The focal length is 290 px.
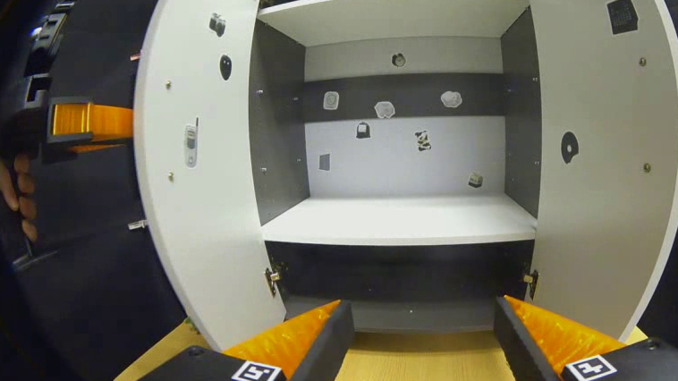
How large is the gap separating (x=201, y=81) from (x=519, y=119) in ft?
1.885

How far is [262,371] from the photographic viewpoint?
81 millimetres

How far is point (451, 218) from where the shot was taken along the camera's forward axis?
482mm

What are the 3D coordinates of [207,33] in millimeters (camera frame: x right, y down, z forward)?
(-215, -247, 333)

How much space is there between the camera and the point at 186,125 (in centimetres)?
33.9

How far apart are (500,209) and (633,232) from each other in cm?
36.4

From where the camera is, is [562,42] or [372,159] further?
[372,159]

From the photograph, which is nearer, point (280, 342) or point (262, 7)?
point (280, 342)

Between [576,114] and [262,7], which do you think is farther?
[262,7]

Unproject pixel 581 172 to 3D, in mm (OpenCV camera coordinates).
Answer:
(256, -20, 226)

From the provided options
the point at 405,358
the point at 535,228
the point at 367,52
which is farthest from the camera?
the point at 367,52

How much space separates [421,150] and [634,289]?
575mm

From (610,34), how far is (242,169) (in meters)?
0.534

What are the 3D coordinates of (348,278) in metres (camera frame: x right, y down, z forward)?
(0.014, 0.241, 0.670)

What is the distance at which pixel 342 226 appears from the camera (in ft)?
1.661

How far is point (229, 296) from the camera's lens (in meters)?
0.410

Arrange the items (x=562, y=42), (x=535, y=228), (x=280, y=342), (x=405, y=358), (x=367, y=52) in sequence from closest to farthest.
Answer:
(x=280, y=342), (x=562, y=42), (x=535, y=228), (x=405, y=358), (x=367, y=52)

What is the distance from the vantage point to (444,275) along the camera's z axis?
0.615m

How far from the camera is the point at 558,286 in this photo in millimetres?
272

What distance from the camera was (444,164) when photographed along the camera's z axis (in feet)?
2.131

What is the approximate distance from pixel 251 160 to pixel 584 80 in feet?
1.685

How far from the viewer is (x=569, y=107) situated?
239 millimetres

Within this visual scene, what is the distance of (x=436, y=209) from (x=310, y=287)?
1.172 feet
